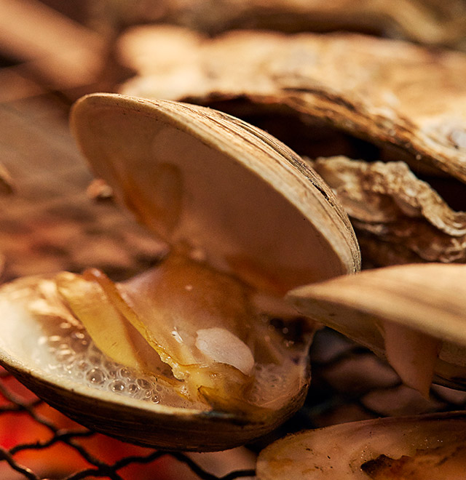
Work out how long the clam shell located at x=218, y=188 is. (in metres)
0.073 m

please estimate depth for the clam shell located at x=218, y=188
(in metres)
0.162 m

